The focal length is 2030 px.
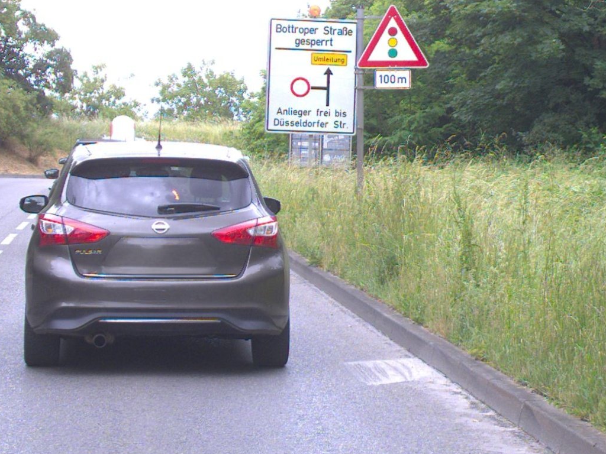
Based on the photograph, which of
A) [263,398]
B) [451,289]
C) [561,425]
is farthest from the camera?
[451,289]

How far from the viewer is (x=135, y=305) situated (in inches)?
507

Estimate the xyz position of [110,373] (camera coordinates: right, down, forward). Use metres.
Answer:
(-1.27, 0.96, 13.42)

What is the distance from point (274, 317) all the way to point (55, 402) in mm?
1665

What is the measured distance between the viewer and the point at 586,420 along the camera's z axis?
1014 cm

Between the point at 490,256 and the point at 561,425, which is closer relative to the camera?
the point at 561,425

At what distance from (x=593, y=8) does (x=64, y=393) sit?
31.9 meters

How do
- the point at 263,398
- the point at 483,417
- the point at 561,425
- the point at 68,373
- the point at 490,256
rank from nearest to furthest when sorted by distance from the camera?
the point at 561,425 → the point at 483,417 → the point at 263,398 → the point at 68,373 → the point at 490,256

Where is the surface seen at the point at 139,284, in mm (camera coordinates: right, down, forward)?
(-1045, 362, 12980)

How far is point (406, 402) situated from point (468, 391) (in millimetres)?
647

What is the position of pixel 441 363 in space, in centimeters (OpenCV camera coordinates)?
(95, 93, 1391)

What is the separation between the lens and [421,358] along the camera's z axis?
14515mm

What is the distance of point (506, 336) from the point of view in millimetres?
12979

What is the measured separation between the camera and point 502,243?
14.7 m

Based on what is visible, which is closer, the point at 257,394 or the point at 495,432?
the point at 495,432

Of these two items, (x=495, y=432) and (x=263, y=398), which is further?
(x=263, y=398)

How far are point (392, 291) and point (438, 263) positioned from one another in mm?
2076

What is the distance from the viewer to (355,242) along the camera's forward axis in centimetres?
2177

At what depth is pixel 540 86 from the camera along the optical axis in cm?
4239

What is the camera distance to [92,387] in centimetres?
1259

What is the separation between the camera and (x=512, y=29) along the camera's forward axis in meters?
42.6

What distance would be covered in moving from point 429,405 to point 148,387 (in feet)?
6.12

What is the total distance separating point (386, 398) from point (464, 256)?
11.9ft
